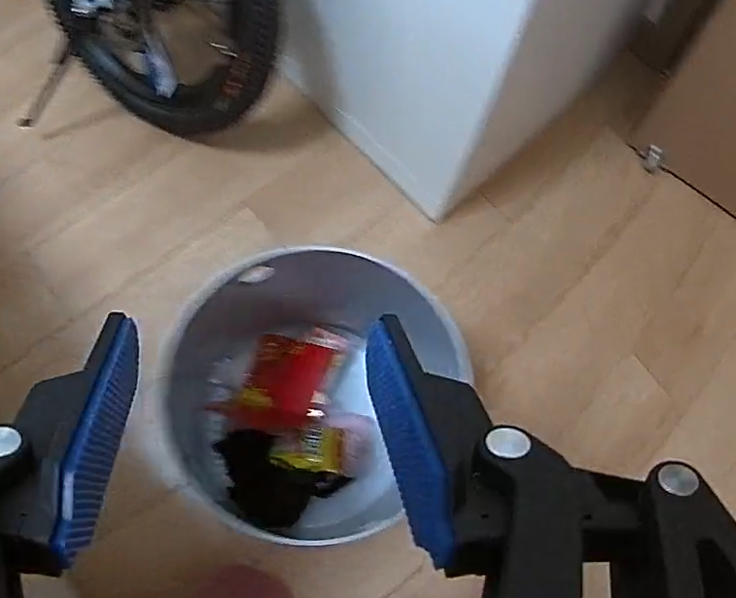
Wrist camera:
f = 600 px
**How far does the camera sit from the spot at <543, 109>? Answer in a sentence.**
The range from the camera to the spot at <543, 109> is 0.757 m.

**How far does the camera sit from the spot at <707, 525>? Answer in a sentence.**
The range from the camera to the spot at <707, 525> is 0.072 m.

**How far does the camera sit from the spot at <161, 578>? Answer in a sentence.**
The range from the camera to the spot at <161, 578> is 0.595 m.

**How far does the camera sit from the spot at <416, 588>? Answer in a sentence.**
The range from the camera to the spot at <416, 588> is 0.631 m.

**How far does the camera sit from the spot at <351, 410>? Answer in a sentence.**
The range from the camera to the spot at <351, 410> is 0.659 m.

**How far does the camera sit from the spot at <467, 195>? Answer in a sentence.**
The range from the camera to the spot at <467, 195> is 0.798 m.

